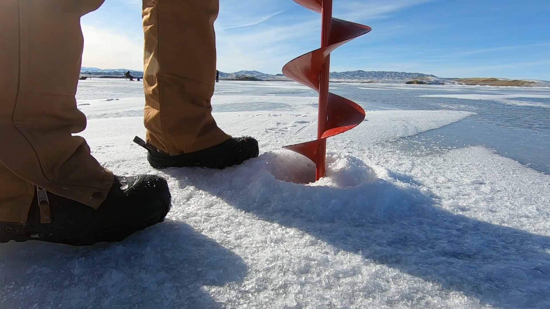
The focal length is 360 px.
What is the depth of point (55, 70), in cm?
56.2
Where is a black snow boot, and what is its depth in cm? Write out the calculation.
Location: (205, 156)
Edges: (147, 158), (258, 150)
Apparent size = √((258 − 147)² + (158 − 150)²) = 111 px
Physical size ≈ 29.0 cm
Distance = focal length × physical size ÷ apparent size = 360 × 29.0 ÷ 111 = 94.1 cm
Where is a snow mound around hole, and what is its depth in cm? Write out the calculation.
Location: (300, 194)
Edges: (168, 172), (432, 200)
Apparent size = √((432 − 168)² + (200 − 172)²) = 265 px
Physical size ≈ 56.8 cm
Distance = focal length × physical size ÷ apparent size = 360 × 56.8 ÷ 265 = 77.2 cm
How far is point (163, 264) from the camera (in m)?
0.557
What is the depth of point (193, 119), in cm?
92.6
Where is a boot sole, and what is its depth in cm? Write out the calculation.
Location: (180, 162)
Edges: (147, 159), (241, 162)
Apparent size = √((241 − 147)² + (162 − 159)²) = 94 px
Physical size ≈ 24.8 cm
Distance = focal length × physical size ÷ apparent size = 360 × 24.8 ÷ 94 = 95.0 cm
